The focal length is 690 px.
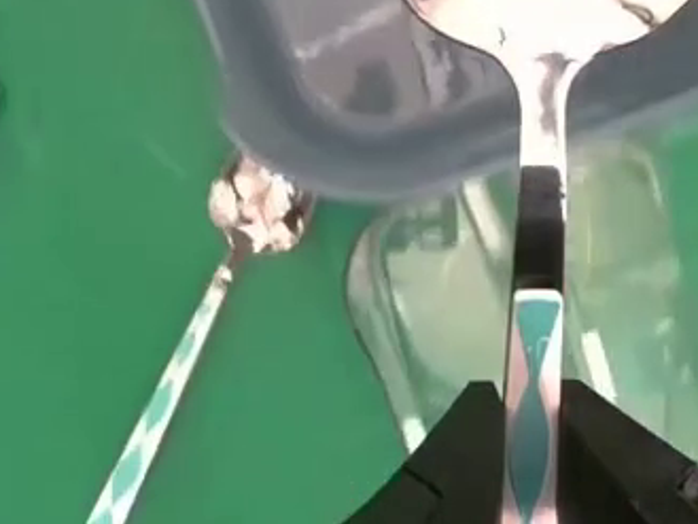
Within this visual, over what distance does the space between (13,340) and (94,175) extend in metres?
0.08

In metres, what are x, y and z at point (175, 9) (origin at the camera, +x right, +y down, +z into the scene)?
(-0.070, -0.105, 0.303)

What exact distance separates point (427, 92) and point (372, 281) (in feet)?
0.29

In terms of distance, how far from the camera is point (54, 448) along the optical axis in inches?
13.01

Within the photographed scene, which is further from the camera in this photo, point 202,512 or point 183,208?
point 202,512

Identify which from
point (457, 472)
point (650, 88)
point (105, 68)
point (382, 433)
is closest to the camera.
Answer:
point (457, 472)

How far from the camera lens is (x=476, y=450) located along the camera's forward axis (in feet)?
0.25

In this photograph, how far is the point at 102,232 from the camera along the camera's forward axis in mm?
316

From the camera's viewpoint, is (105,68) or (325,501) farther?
(325,501)

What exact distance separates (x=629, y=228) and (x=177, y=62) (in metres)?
0.22

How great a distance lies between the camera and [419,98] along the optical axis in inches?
11.98

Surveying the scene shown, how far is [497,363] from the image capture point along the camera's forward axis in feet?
1.07

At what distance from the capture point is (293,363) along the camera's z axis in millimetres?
327

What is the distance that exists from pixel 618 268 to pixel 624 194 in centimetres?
3.6

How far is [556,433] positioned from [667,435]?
0.938ft

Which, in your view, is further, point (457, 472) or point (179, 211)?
point (179, 211)

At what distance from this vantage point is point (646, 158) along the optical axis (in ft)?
1.02

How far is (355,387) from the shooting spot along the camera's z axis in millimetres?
329

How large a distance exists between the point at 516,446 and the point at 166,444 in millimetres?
270

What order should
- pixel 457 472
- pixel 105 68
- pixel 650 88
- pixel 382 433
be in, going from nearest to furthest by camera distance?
pixel 457 472, pixel 650 88, pixel 105 68, pixel 382 433

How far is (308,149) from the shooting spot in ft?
0.72

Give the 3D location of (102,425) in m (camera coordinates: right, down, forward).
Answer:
(-0.110, 0.075, 0.329)

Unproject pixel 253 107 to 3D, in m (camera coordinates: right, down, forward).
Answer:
(-0.029, -0.048, 0.225)
